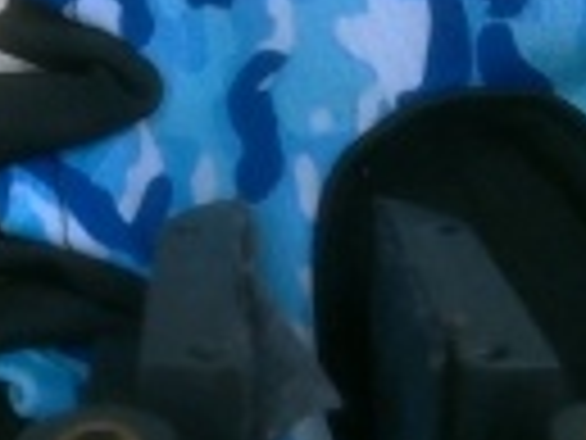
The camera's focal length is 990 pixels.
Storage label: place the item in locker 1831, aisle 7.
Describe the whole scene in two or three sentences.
A blurry close-up shows two dark grey gripper jaws reaching in from the bottom. Behind them is a cloth with a camouflage pattern in shades of blue and white. Black, curved objects lie on the left and right sides.

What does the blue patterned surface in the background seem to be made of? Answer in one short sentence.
It seems to be made of soft fabric.

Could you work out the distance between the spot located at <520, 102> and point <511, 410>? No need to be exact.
A straight line from the spot located at <520, 102> to point <511, 410> would be 5 centimeters long.

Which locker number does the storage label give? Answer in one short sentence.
The label gives locker 1831.

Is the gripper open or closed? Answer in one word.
Open

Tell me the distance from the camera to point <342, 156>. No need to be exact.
From the lens, point <342, 156> is about 10 centimeters away.

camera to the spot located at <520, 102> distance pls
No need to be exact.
The camera's distance to the spot located at <520, 102> comes out to 11 centimeters.

